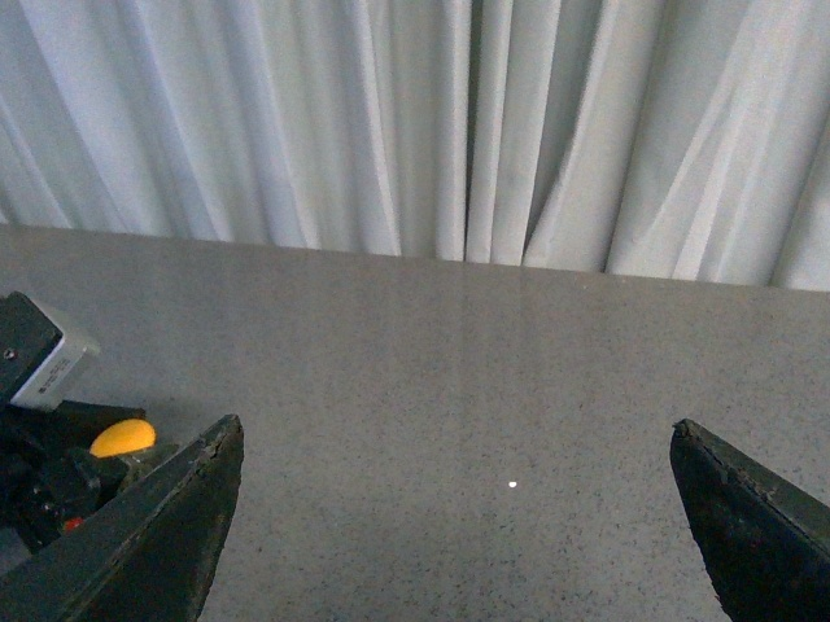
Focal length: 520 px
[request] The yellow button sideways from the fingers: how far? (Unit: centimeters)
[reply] left by 18.6 cm
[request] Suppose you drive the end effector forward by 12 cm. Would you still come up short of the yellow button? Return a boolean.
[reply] true
